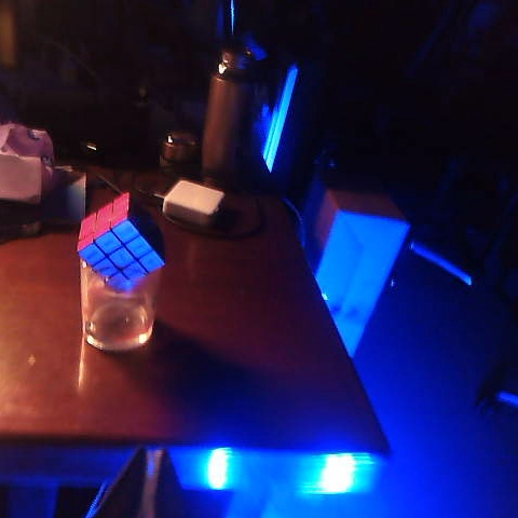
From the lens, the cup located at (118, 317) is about 19 in away.
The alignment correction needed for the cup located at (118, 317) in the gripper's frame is 3 in to the left and 8 in down.
